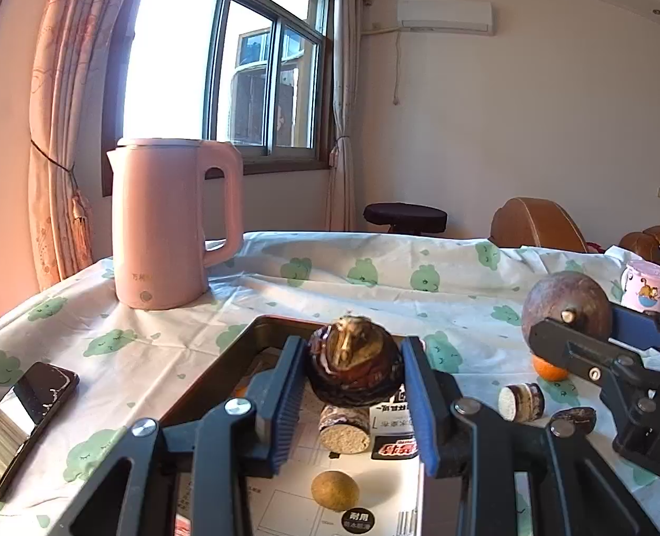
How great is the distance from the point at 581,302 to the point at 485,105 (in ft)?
8.60

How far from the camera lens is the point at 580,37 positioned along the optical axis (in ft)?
4.93

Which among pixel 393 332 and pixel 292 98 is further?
pixel 292 98

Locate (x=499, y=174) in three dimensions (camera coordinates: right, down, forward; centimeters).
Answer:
(133.3, -74.7, 222.5)

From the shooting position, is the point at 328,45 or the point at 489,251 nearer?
the point at 489,251

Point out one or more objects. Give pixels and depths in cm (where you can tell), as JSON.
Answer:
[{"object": "small dark fruit", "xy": [576, 419]}, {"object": "cut chunk", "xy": [519, 401], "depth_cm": 19.8}, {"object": "tabletop", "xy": [161, 342], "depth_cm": 30.4}, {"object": "little yellowish fruit", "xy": [334, 488], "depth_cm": 14.4}, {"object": "wrinkly dark fruit", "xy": [355, 365], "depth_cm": 10.5}]

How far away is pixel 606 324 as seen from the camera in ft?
0.34

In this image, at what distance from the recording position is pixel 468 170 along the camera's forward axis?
7.604 feet

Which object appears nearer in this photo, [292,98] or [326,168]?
[292,98]

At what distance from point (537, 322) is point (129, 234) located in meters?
0.41

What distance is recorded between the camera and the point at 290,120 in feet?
6.77

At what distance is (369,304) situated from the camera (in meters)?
0.40

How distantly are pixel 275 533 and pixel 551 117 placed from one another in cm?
282.4

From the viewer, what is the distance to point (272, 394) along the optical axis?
0.276 ft

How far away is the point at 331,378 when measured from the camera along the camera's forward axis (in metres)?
0.10

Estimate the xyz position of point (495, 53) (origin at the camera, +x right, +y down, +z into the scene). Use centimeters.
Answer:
(129.2, -173.3, 191.1)

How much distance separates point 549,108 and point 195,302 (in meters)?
2.73

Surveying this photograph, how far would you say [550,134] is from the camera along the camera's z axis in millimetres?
1937
